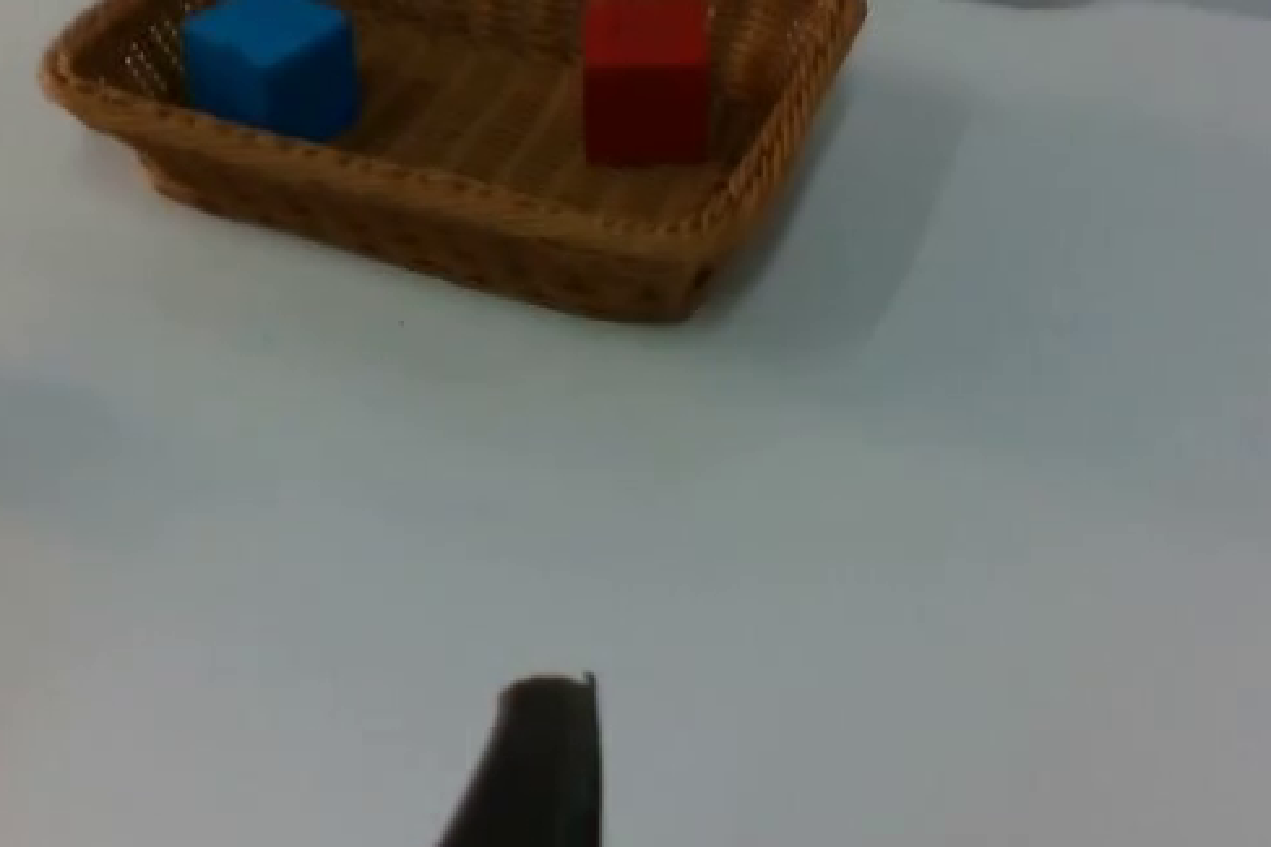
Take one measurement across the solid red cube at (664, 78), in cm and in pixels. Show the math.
Physical size ~ 4.8 cm
Edge pixels: (584, 78), (709, 78)
Size in pixels = 709 - 584 = 125 px
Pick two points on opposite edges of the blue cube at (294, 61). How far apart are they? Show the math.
Physical size ~ 6.8 cm
Edge pixels: (186, 61), (355, 61)
Size in pixels = 355 - 186 = 169 px
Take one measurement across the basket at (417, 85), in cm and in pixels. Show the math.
Physical size ~ 29.4 cm
Edge pixels: (74, 22), (797, 156)
Size in pixels = sqrt((797 - 74)**2 + (156 - 22)**2) = 735 px
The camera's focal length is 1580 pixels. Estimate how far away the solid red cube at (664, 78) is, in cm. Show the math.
Depth = focal length * physical size / size in pixels = 1580 * 4.8 / 125 = 60.7 cm
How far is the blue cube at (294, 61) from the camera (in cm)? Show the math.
Depth = focal length * physical size / size in pixels = 1580 * 6.8 / 169 = 63.6 cm
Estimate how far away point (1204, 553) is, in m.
0.510
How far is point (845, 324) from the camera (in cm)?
59.2
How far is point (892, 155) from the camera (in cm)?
66.4
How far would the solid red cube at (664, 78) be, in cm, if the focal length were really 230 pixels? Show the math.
Depth = focal length * physical size / size in pixels = 230 * 4.8 / 125 = 8.8 cm
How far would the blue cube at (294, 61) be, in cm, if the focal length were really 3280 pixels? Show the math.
Depth = focal length * physical size / size in pixels = 3280 * 6.8 / 169 = 132.0 cm
